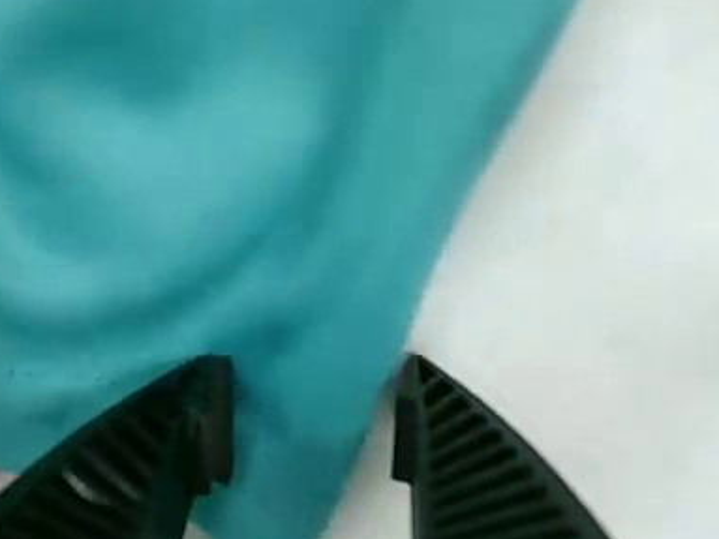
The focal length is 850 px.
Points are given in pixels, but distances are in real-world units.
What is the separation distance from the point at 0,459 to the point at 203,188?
54mm

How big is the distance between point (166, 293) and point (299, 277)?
0.02 m

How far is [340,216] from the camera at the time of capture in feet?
0.39

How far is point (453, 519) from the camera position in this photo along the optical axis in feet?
0.31

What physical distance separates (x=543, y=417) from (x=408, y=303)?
0.03m

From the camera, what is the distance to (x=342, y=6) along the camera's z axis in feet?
0.36

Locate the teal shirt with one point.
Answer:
(87, 96)

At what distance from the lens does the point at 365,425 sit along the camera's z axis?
125mm

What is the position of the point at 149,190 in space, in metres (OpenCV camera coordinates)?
(-0.030, -0.011, 0.118)

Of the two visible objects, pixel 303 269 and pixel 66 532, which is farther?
pixel 303 269

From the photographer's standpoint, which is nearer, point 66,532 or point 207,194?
point 66,532

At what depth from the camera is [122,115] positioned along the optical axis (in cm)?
11.5

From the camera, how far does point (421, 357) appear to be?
122 millimetres

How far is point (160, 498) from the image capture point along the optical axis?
102mm

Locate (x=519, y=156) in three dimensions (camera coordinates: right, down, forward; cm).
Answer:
(2.1, -1.5, 11.4)

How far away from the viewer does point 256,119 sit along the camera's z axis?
11.5 centimetres

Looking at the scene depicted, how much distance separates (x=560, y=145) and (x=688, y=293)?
0.03m

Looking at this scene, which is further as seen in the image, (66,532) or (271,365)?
(271,365)
